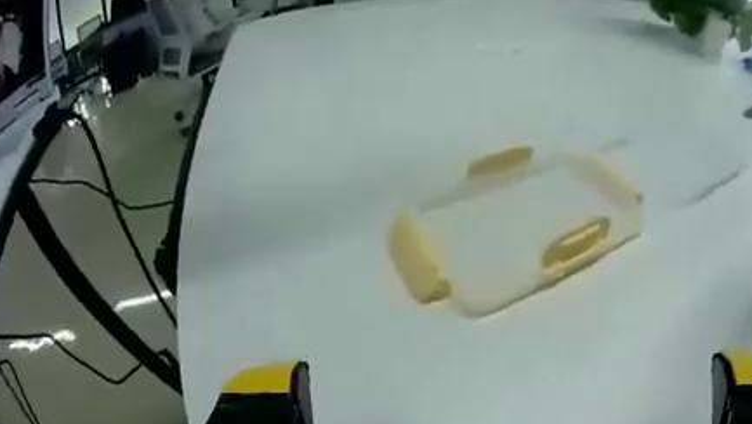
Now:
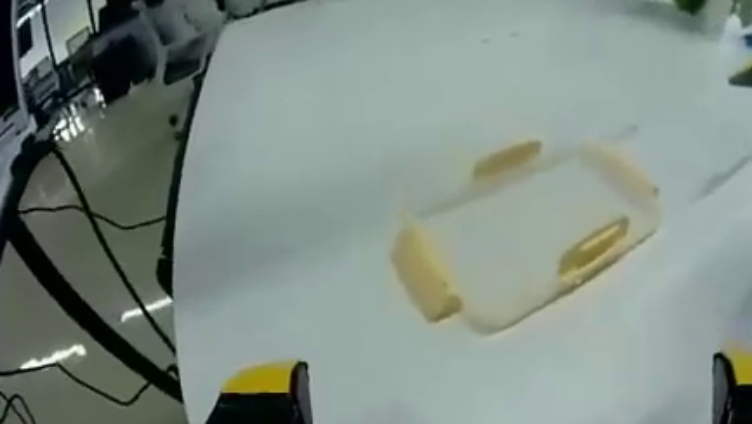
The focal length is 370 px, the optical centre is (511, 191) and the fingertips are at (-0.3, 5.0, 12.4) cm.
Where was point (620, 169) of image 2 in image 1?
[608, 177]
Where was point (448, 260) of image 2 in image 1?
[442, 251]
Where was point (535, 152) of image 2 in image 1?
[527, 157]
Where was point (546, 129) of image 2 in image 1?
[540, 138]
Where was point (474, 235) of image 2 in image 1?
[466, 229]
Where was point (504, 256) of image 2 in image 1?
[493, 249]
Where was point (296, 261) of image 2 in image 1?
[296, 247]
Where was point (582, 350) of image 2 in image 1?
[563, 337]
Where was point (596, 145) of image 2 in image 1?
[587, 154]
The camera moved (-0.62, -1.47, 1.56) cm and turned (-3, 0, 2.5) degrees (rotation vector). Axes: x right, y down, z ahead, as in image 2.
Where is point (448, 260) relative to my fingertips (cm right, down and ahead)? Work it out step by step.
In image 1: (442, 251)
Lens distortion: small
With the camera's turn undone = (442, 251) rotated by (3, 0, -2.5) degrees = (445, 234)
Disparity in y = 234 − 260 = -26 px
Pixels from centre = 234 − 191 = 43 px
Depth = (focal length × move down − pixels from centre × move ahead) ÷ disparity = (370 × (-1.47) − 43 × 1.56) ÷ (-26) = (-543.9 − 67.08) ÷ (-26) = -610.98 ÷ (-26) = 23.5 cm
Right of the camera ≈ -4.1 cm
Down from the camera ≈ 4.5 cm
Offset = (right, down, depth) − fingertips = (-4.1, 4.5, 23.5) − (-0.3, 5.0, 12.4) = (-3.8, -0.5, 11.1) cm
Is that point where the fingertips would close? no
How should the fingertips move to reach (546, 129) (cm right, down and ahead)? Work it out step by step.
In image 1: (540, 138)
Lens distortion: small
With the camera's turn undone = (540, 138) rotated by (3, 0, -2.5) degrees = (537, 117)
Disparity in y = 117 − 129 = -12 px
Pixels from centre = 117 − 191 = -74 px
Depth = (focal length × move down − pixels from centre × move ahead) ÷ disparity = (370 × (-1.47) − (-74) × 1.56) ÷ (-12) = (-543.9 − (-115.44)) ÷ (-12) = -428.46 ÷ (-12) = 35.7 cm
Right of the camera = (x − centre x) × depth ÷ focal length = (546 − 511) × 35.7 ÷ 370 = 3.4 cm
Down from the camera = (y − centre y) × depth ÷ focal length = (129 − 191) × 35.7 ÷ 370 = -6.0 cm
Offset = (right, down, depth) − fingertips = (3.4, -6.0, 35.7) − (-0.3, 5.0, 12.4) = (3.7, -11.0, 23.3) cm
Is that point where the fingertips would close? no
